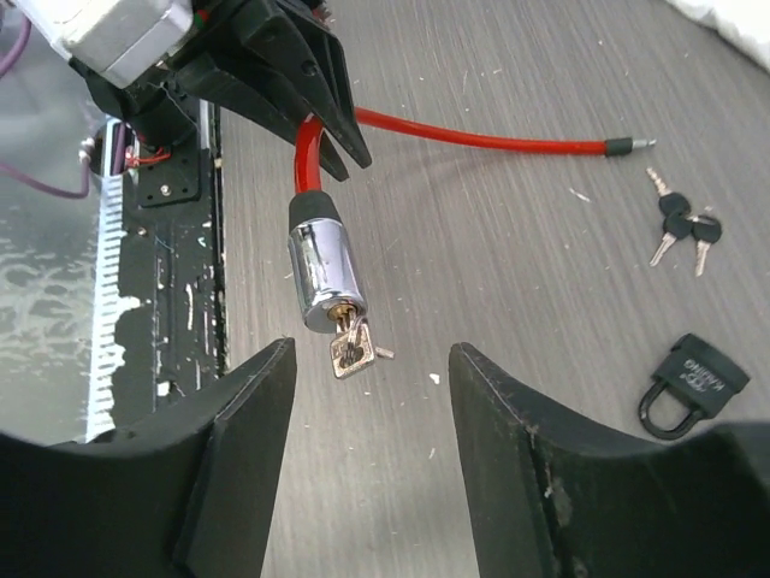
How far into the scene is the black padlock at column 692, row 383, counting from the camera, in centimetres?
38.3 centimetres.

